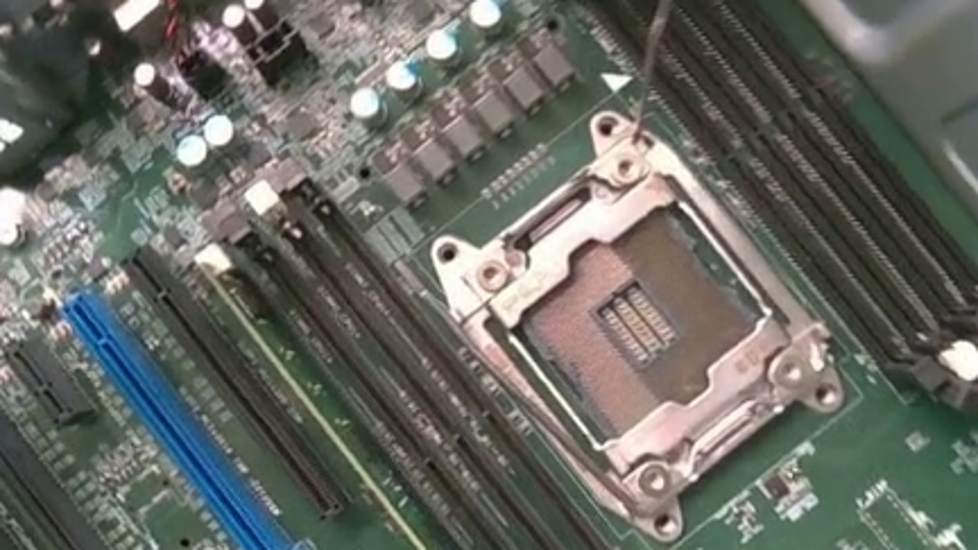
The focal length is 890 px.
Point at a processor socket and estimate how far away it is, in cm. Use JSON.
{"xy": [641, 324], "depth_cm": 24.3}
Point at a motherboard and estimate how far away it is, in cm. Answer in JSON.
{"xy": [419, 295], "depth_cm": 24.6}
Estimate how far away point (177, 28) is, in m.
0.25
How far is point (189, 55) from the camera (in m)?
0.23
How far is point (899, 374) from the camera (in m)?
0.23
